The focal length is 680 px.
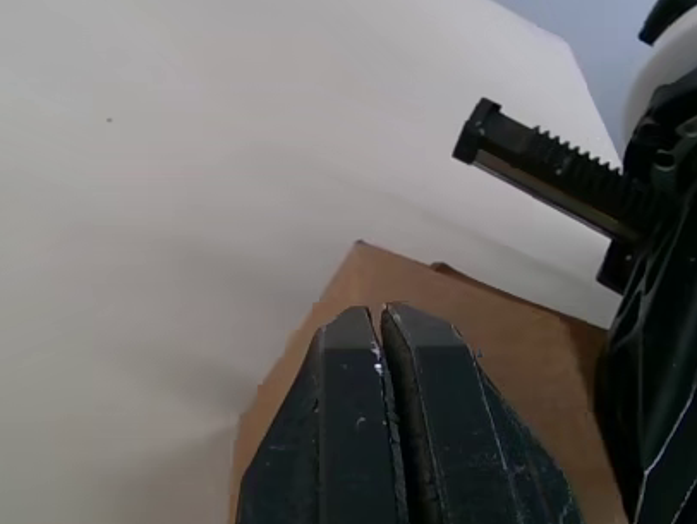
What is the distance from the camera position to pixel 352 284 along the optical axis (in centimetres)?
11.3

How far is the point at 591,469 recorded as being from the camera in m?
0.10

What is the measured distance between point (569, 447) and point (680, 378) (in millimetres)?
23

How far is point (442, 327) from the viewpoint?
0.270 feet

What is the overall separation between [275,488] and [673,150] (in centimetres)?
12.7

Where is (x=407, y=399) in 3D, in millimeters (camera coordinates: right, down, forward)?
(6, 14, 71)

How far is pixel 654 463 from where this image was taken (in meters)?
0.10

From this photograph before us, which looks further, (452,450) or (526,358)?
(526,358)

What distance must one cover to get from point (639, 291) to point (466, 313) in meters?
0.04

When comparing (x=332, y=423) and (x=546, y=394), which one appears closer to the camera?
(x=332, y=423)

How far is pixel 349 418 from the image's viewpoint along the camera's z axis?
0.219ft

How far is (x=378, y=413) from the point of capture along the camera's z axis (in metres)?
0.07

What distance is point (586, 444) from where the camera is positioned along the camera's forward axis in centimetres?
10.1

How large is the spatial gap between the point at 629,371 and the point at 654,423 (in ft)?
0.04

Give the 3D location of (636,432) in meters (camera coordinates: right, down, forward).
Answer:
(0.044, 0.026, 0.106)

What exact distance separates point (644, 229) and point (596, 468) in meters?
0.07

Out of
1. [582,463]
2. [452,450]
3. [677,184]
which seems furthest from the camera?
[677,184]

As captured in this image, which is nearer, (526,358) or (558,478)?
(558,478)

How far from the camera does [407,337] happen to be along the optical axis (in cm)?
7.9

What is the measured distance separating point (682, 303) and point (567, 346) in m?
0.02

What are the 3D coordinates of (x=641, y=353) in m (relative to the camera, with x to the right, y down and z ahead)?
(0.048, 0.015, 0.113)

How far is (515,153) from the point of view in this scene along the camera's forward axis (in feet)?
0.53

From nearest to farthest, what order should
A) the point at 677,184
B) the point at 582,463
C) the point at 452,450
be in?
1. the point at 452,450
2. the point at 582,463
3. the point at 677,184
